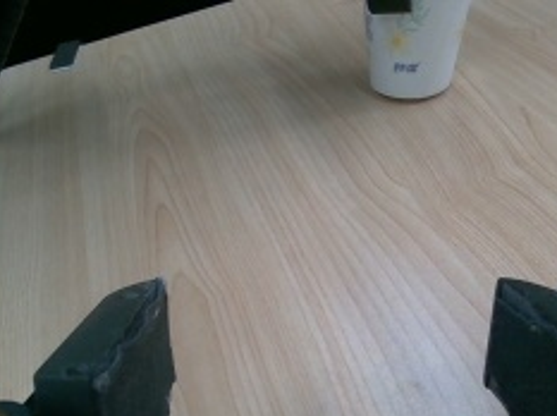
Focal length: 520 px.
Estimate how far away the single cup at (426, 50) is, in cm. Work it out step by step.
Real span ≈ 5.4 cm
Edge pixels: (369, 50), (457, 50)
Apparent span = 457 - 369 = 88 px
Depth = focal length * real span / apparent span = 520 * 5.4 / 88 = 31.9 cm
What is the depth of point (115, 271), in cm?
27.7
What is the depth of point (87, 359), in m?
0.071
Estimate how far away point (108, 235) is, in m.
0.296
